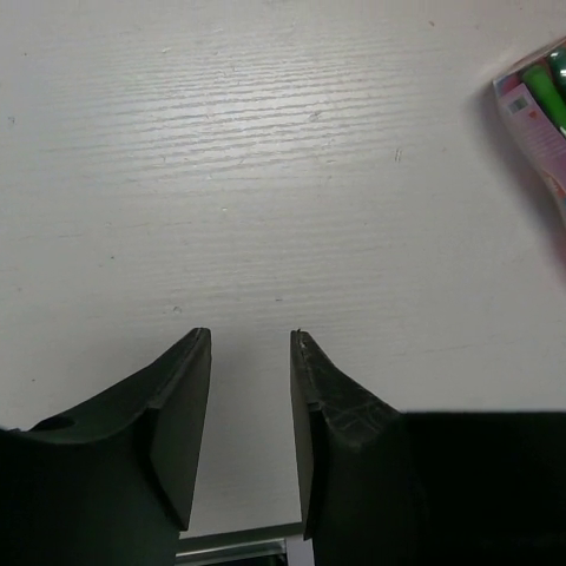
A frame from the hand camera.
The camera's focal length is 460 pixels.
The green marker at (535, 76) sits 18.0 centimetres from the gripper's fingertips.
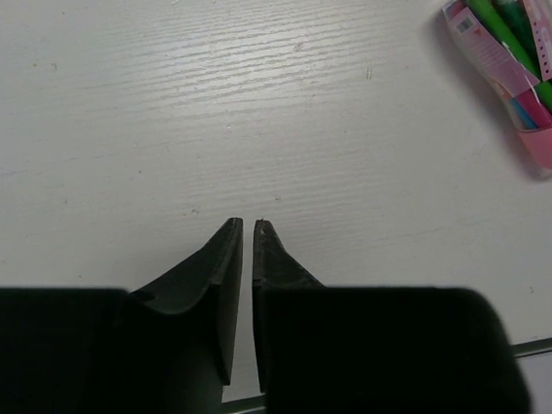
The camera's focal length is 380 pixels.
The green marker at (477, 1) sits 18.1 centimetres from the gripper's fingertips.
